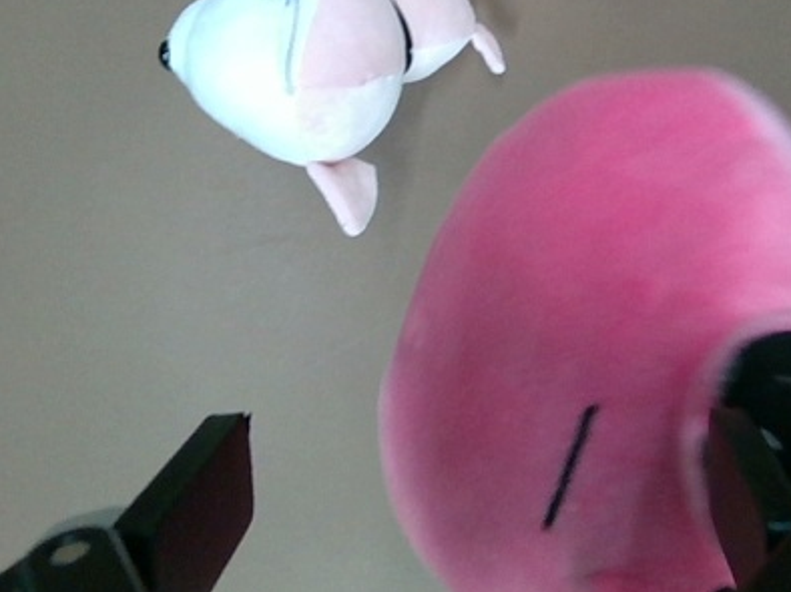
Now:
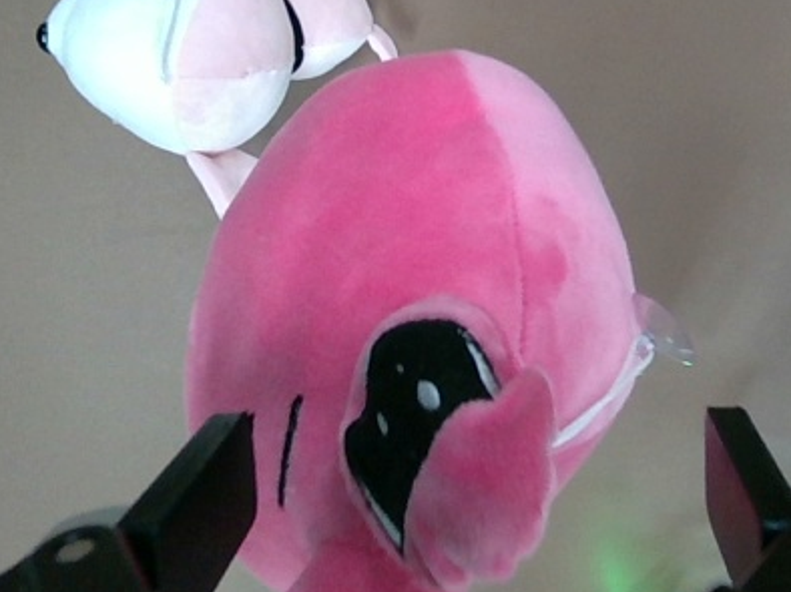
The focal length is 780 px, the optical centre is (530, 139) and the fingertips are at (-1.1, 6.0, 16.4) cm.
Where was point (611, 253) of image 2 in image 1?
out of view
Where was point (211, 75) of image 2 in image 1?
[333, 84]
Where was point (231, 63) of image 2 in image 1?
[352, 71]
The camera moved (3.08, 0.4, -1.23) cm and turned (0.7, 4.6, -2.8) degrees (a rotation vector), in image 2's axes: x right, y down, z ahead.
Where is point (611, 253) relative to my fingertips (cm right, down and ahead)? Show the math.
In image 1: out of view, so can't triangulate
Estimated depth ~ 17.6 cm
Right of the camera = (x - centre x) * depth / focal length = (611 - 530) * 17.6 / 780 = 1.8 cm
Down from the camera = (y - centre y) * depth / focal length = (253 - 139) * 17.6 / 780 = 2.6 cm
Offset = (right, down, depth) - fingertips = (1.8, 2.6, 17.6) - (-1.1, 6.0, 16.4) = (2.9, -3.4, 1.2) cm
Between the fingers? no
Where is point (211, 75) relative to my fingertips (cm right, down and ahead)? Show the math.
In image 1: (333, 84)
Lens distortion: small
Without the rotation = (333, 84) rotated by (-0.7, -4.6, 2.8) degrees = (268, 81)
Disparity in x = 268 - 211 = 57 px
Pixels from centre = 268 - 530 = -262 px
Depth = (focal length * move right - pixels from centre * move ahead) / disparity = (780 * 3.08 - (-262) * (-1.23)) / 57 = (2402.4 - 322.26) / 57 = 2080.14 / 57 = 36.5 cm
Right of the camera = (x - centre x) * depth / focal length = (211 - 530) * 36.5 / 780 = -14.9 cm
Down from the camera = (y - centre y) * depth / focal length = (75 - 139) * 36.5 / 780 = -3.0 cm
Offset = (right, down, depth) - fingertips = (-14.9, -3.0, 36.5) - (-1.1, 6.0, 16.4) = (-13.8, -9.0, 20.1) cm
Between the fingers? no
